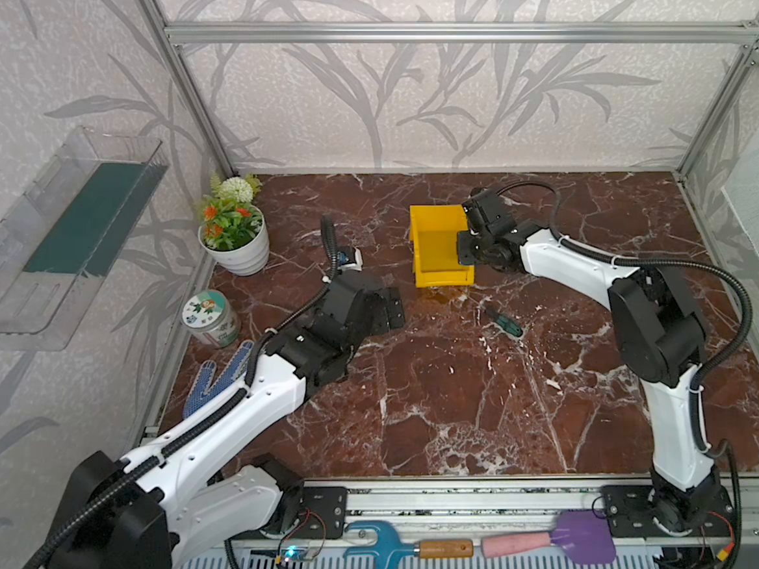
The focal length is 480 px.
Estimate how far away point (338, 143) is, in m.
1.214
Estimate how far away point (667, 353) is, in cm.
54.5
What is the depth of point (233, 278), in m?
1.032
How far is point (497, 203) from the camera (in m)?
0.796
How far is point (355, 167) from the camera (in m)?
1.272
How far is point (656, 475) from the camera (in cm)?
67.6
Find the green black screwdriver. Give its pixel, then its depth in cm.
(511, 323), 94.3 cm
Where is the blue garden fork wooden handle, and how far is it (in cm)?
(388, 551), 70.2 cm
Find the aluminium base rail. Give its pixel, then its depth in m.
(396, 522), 0.753 m
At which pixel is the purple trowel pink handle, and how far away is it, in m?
(585, 536), 0.728 m
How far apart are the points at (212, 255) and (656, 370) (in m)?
0.819
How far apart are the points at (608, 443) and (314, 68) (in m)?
0.936
